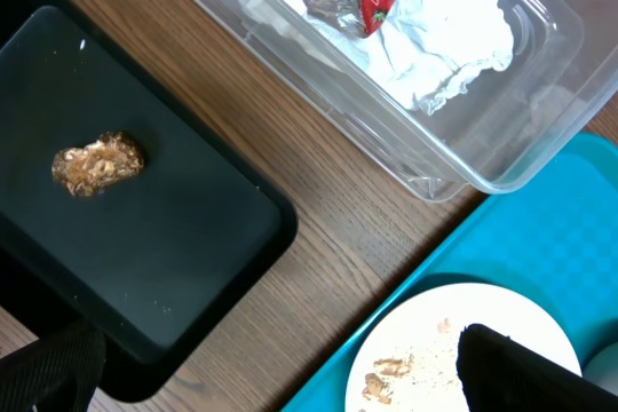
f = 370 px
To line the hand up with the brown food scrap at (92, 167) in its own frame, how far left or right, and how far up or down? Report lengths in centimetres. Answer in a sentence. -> It's 14.0 cm to the left and 2.2 cm down.
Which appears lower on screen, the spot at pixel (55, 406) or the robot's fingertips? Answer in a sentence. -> The spot at pixel (55, 406) is lower in the picture.
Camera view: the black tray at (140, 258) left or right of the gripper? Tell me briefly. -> Hmm, left.
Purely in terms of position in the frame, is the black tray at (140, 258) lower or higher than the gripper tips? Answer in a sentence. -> In the frame, the black tray at (140, 258) appears higher than the gripper tips.
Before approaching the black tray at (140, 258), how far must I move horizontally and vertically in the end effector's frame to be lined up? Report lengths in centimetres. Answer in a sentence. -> The in-plane displacement from the gripper axis to the black tray at (140, 258) amounts to 11.4 cm to the left and 9.5 cm down.
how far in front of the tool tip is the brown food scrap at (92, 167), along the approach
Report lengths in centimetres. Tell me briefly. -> 18.6 cm ahead.
